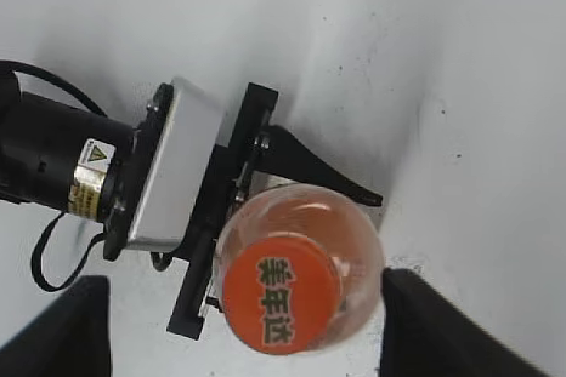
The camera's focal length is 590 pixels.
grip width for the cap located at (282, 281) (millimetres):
31
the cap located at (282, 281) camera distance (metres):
0.15
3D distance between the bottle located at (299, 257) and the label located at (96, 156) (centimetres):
18
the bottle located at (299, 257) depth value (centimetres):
15
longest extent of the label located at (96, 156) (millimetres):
41
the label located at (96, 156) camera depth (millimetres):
307
